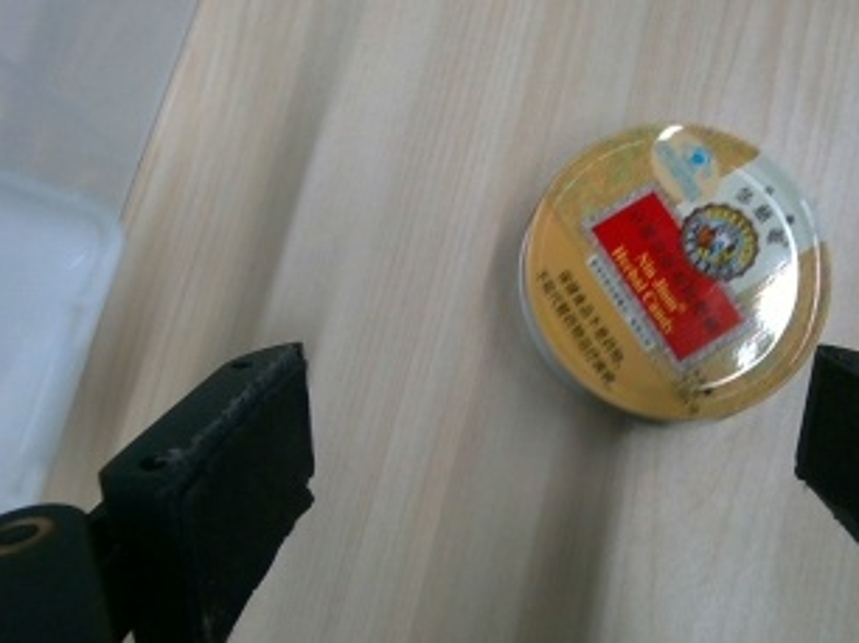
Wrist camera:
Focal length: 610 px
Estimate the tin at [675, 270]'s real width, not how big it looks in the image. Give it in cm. 7.1 cm.
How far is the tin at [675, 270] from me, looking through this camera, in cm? 13.9 cm.
